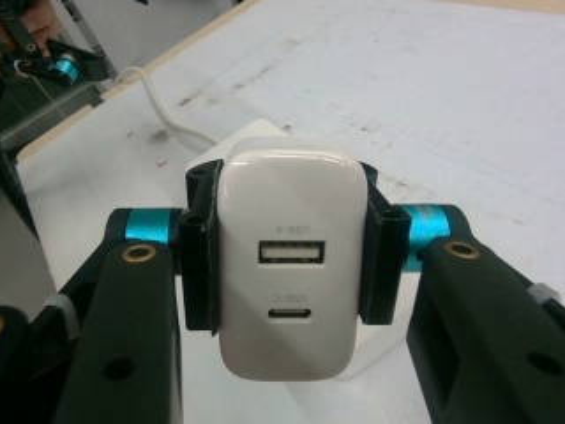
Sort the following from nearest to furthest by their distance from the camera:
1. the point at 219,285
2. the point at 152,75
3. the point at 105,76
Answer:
the point at 219,285, the point at 105,76, the point at 152,75

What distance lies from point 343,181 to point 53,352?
67 millimetres

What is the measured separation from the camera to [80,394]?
0.145 ft

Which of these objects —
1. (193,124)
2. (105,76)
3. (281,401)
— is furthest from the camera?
(193,124)

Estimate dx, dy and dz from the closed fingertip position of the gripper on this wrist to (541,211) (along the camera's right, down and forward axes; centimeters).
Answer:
(15.9, -0.7, 13.6)

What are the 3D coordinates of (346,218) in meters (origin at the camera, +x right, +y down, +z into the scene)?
(0.015, 0.001, 0.091)

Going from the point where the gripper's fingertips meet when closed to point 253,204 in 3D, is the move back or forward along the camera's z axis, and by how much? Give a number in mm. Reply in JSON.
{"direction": "back", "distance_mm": 24}

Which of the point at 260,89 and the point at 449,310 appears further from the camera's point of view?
the point at 260,89

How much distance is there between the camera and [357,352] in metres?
0.200

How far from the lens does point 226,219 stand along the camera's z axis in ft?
0.294

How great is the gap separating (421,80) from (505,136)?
0.341 ft

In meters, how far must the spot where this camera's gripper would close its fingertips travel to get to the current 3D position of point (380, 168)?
0.213

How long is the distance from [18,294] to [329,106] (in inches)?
56.31

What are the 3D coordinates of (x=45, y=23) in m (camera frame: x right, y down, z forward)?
(-0.171, -0.136, 0.259)

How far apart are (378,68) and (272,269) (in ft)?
1.176

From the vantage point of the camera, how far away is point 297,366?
0.100 m

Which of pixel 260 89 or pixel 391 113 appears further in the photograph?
pixel 260 89

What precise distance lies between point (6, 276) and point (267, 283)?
5.591 ft

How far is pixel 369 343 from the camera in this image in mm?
200

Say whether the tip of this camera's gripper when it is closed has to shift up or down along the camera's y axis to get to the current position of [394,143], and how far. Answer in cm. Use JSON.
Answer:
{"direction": "up", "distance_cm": 6.2}

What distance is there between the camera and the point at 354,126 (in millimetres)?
350

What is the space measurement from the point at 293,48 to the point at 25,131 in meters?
2.246

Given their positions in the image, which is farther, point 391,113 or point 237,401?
point 391,113

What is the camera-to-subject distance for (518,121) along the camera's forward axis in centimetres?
30.0

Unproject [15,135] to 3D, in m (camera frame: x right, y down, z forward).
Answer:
(-1.560, -0.449, 2.092)

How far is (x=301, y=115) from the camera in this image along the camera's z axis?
38.3cm

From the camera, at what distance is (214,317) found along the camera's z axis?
94mm
